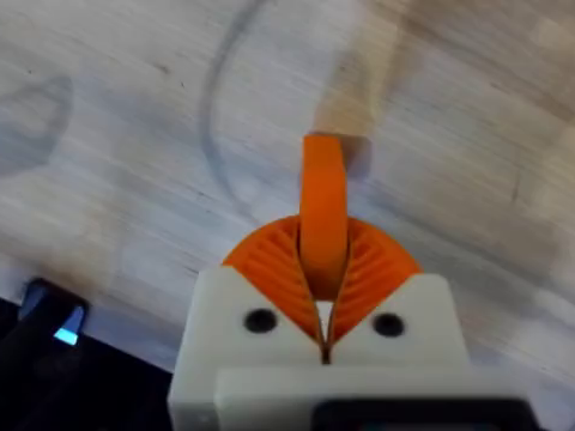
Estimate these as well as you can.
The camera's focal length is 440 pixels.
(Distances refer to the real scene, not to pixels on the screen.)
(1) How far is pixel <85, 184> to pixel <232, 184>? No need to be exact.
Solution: Approx. 10 cm.
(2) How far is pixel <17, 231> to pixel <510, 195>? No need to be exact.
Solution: Approx. 32 cm.
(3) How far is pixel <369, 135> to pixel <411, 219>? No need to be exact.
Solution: Approx. 6 cm.
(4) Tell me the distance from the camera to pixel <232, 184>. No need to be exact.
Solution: Approx. 27 cm.
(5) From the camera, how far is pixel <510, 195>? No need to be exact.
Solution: Approx. 24 cm.
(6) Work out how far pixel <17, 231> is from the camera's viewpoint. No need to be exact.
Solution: Approx. 32 cm.
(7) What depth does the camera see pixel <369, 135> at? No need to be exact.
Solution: Approx. 23 cm.
